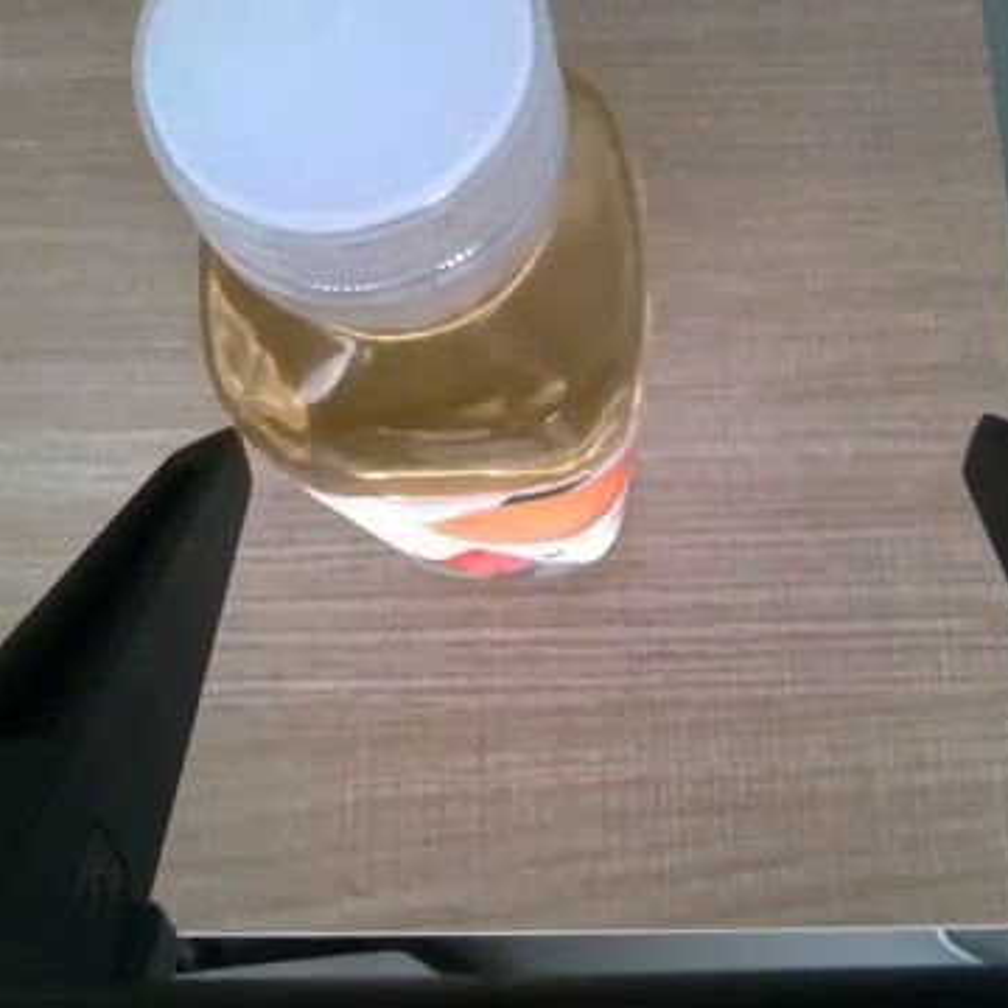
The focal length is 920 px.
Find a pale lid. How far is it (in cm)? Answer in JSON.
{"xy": [351, 116], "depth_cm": 8.8}
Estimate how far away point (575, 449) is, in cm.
12.9
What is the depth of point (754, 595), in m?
0.24
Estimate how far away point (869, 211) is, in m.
0.26
